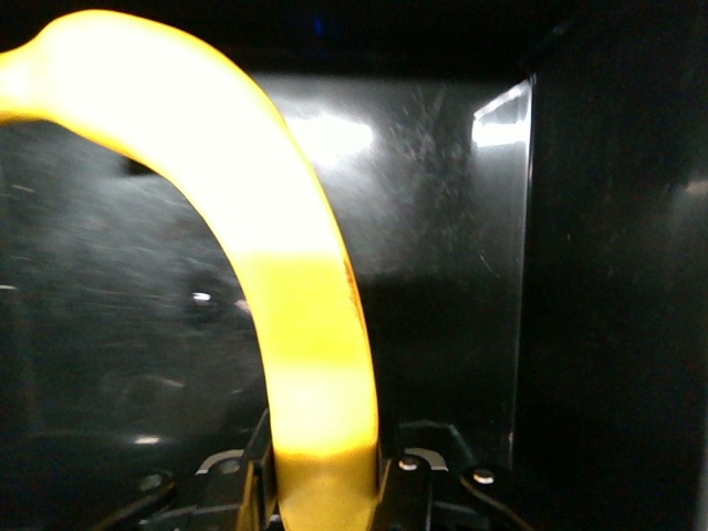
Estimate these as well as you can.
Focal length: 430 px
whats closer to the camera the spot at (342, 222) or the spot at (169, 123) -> Should be the spot at (169, 123).
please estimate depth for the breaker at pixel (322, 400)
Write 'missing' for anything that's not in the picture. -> missing
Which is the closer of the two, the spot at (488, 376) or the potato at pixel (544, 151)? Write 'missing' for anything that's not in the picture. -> missing
